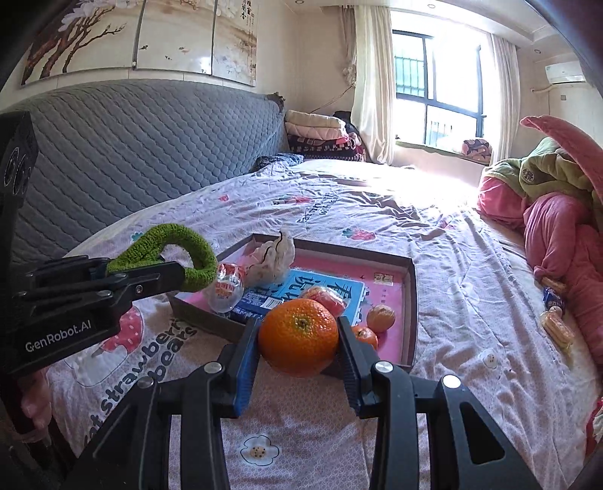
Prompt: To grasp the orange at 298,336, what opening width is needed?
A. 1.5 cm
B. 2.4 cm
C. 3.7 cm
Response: C. 3.7 cm

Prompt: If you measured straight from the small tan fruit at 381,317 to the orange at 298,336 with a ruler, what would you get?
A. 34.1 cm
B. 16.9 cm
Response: B. 16.9 cm

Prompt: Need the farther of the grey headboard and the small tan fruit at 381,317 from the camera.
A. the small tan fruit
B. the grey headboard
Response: B. the grey headboard

